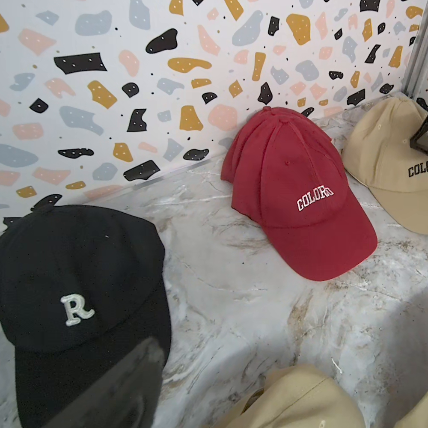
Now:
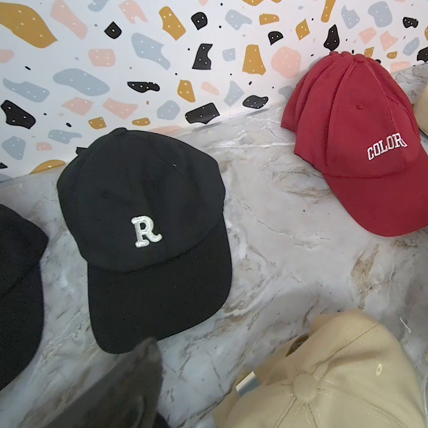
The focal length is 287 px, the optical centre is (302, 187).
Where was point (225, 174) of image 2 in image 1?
[165, 233]
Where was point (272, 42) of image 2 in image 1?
[207, 101]
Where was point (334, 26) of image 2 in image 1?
[265, 84]
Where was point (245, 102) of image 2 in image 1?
[185, 156]
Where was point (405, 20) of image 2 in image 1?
[331, 73]
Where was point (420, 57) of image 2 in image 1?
[350, 102]
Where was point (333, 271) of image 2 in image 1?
[270, 321]
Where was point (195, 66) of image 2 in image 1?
[130, 129]
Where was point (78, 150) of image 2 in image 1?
[6, 220]
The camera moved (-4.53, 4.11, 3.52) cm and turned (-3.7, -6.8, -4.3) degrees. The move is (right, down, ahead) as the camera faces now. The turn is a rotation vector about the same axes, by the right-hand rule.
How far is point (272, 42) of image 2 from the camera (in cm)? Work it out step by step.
Same point in image 1: (207, 101)
Lens distortion: small, but non-square pixels can throw off triangulation
Depth by eye ≈ 47.3 cm
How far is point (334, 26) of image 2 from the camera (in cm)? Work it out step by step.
Same point in image 1: (265, 84)
Lens distortion: small, but non-square pixels can throw off triangulation
Depth by eye ≈ 49.6 cm
